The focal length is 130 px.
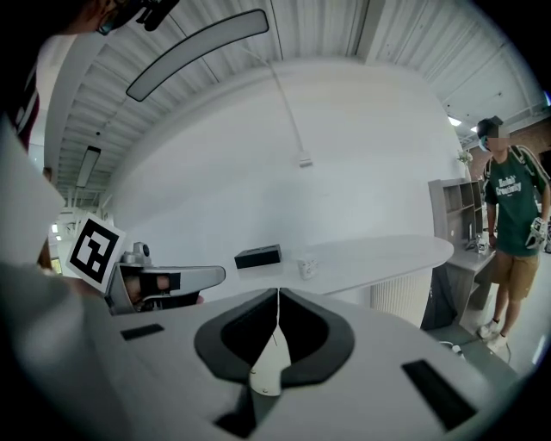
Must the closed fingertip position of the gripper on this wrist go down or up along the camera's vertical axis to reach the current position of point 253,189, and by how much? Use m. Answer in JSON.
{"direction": "up", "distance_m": 0.285}

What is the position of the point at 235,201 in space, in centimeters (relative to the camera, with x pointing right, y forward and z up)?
(-29.6, 89.9, 15.4)

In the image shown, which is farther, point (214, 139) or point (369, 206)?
point (214, 139)

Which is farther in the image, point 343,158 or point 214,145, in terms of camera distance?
point 214,145

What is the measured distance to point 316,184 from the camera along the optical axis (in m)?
0.807

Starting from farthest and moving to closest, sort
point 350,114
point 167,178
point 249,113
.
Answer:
point 167,178 > point 249,113 > point 350,114

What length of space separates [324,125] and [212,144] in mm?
881

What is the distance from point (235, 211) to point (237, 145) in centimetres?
50.9

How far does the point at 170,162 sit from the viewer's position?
994 millimetres

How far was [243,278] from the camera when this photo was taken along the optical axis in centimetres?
53.8

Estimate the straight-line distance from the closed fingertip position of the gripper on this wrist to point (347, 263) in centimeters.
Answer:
46.7

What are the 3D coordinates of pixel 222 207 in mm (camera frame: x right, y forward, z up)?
(-401, 917, 115)

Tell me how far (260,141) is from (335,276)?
94.3cm

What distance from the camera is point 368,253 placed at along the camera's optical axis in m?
0.489

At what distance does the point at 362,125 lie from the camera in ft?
2.371

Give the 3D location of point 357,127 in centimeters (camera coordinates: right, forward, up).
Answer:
(58.8, 73.2, 68.9)

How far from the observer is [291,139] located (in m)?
0.815

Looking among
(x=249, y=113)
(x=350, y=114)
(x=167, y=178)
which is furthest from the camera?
(x=167, y=178)

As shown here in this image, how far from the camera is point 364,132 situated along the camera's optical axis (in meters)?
0.725

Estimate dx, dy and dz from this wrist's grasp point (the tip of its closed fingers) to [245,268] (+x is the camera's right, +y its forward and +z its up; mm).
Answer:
(-158, 554, -190)

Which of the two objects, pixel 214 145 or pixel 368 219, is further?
pixel 214 145

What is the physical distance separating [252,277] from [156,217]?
4.209 feet

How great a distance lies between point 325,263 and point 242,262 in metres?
0.414

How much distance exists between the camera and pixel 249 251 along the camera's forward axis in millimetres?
731

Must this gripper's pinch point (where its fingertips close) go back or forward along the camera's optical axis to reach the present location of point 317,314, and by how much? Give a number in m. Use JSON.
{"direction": "back", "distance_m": 0.044}

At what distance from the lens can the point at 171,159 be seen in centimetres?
99.0

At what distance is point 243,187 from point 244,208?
147mm
